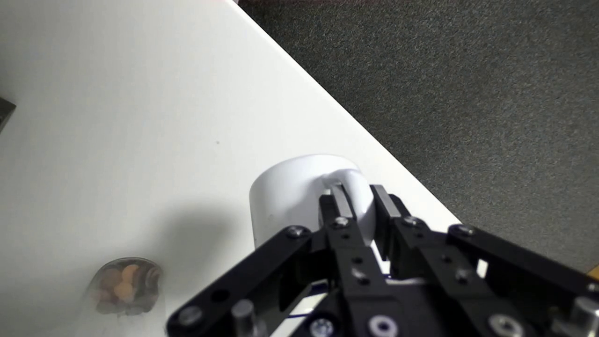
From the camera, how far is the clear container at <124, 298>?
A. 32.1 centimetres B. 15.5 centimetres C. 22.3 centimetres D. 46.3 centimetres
A.
